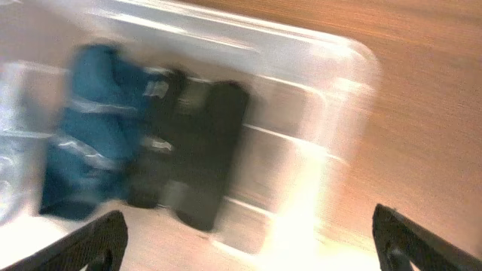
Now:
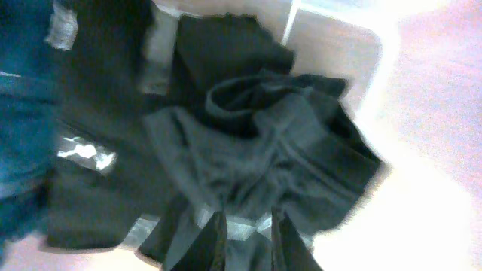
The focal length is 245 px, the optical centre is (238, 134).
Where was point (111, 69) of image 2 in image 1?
[172, 105]
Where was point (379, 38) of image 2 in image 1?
[315, 95]
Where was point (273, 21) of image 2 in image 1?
[256, 86]
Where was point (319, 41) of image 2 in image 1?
[281, 96]
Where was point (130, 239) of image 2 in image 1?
[167, 200]
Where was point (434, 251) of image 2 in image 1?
[367, 237]
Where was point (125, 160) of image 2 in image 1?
[172, 150]
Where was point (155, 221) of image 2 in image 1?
[182, 188]
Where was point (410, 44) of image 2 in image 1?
[333, 98]
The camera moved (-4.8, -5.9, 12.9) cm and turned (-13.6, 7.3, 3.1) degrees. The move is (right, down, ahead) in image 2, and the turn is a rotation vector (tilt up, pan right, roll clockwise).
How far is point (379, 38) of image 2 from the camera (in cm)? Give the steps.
Same point in image 1: (315, 95)
Lens distortion: small
With the camera's turn undone = (315, 95) rotated by (13.6, -7.3, -3.1) degrees = (282, 31)
Disparity in x = 282 − 379 = -97 px
Pixels from centre = 282 − 238 = 44 px
Depth = (focal length × move right − pixels from centre × move ahead) / disparity = (245 × (-4.8) − 44 × 12.9) / (-97) = (-1176 − 567.6) / (-97) = -1743.6 / (-97) = 18.0 cm
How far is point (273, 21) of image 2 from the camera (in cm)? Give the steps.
Same point in image 1: (256, 86)
Lens distortion: small
With the camera's turn undone = (256, 86) rotated by (13.6, -7.3, -3.1) degrees = (220, 21)
Disparity in x = 220 − 273 = -53 px
Pixels from centre = 220 − 238 = -18 px
Depth = (focal length × move right − pixels from centre × move ahead) / disparity = (245 × (-4.8) − (-18) × 12.9) / (-53) = (-1176 − (-232.2)) / (-53) = -943.8 / (-53) = 17.8 cm
